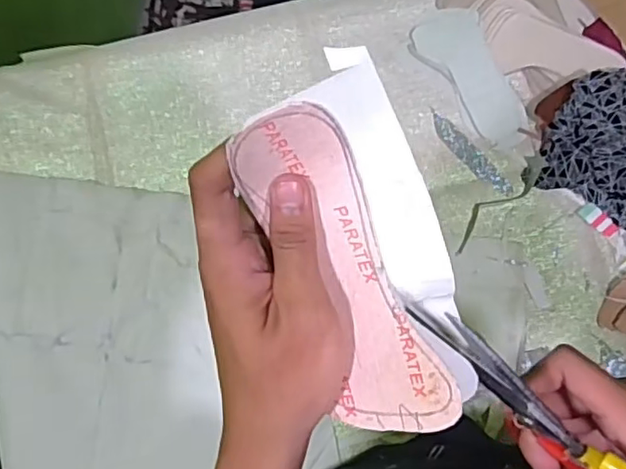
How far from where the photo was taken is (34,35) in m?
1.19

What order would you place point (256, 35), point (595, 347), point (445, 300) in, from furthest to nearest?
1. point (256, 35)
2. point (595, 347)
3. point (445, 300)

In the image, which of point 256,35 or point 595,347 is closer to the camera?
point 595,347

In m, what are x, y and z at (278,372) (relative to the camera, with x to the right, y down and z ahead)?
(-0.013, 0.058, 0.260)

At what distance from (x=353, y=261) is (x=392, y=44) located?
20.84 inches

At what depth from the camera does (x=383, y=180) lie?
275mm

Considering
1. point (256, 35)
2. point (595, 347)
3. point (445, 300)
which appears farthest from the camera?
point (256, 35)

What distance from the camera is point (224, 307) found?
266 millimetres

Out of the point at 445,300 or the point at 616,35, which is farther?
the point at 616,35

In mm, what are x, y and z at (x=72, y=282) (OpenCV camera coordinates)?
(-268, 56, 724)

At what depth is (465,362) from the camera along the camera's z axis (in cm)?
28.3

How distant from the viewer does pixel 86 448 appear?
26.88 inches

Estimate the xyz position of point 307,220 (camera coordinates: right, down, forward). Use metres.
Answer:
(-0.001, -0.006, 0.273)

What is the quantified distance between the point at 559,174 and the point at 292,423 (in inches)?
21.07

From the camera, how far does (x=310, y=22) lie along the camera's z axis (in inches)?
29.93

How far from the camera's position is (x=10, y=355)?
70.5 cm

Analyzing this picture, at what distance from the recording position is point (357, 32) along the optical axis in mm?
751

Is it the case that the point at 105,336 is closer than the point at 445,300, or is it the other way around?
the point at 445,300

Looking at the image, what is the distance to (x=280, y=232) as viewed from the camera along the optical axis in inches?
10.63

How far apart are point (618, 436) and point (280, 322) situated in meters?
0.17

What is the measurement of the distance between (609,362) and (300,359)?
1.740 ft

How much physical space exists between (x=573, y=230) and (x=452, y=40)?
0.878 ft
